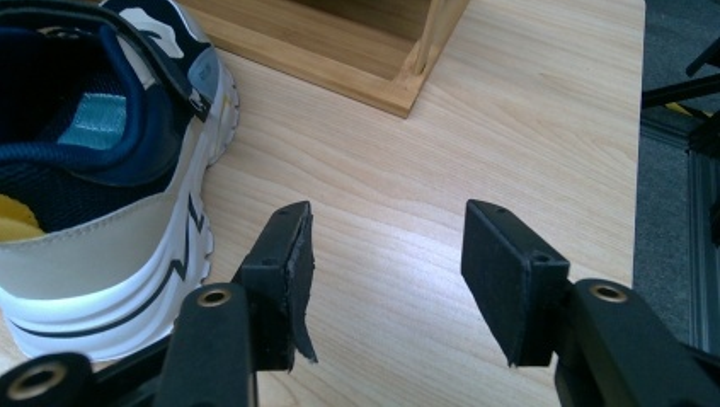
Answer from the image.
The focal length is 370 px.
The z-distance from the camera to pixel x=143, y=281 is 151 mm.
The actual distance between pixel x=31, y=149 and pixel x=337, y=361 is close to 143 mm.
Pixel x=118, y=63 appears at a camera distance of 138 mm.
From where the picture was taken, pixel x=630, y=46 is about 332 mm away.
